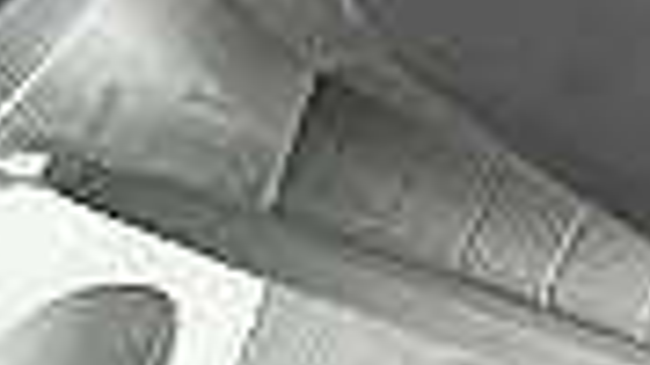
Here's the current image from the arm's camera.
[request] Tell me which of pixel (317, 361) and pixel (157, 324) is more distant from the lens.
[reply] Pixel (317, 361)
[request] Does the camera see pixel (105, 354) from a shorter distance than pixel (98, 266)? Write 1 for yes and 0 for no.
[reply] 0
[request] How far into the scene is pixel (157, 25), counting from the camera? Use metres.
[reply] 0.366 metres
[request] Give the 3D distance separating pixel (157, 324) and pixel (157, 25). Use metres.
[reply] 0.268 metres
